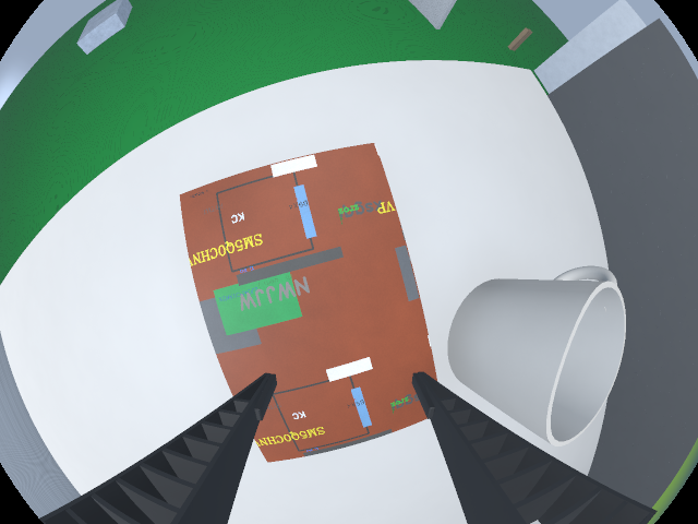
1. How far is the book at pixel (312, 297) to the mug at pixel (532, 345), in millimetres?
About 110 millimetres.
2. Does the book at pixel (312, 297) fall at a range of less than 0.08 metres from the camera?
No.
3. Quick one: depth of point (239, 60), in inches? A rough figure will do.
39 inches.
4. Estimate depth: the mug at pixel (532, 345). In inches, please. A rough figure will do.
About 3 inches.
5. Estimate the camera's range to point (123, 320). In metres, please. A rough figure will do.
Point (123, 320) sits about 0.13 metres away.
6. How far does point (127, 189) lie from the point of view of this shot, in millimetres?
130 millimetres, roughly.
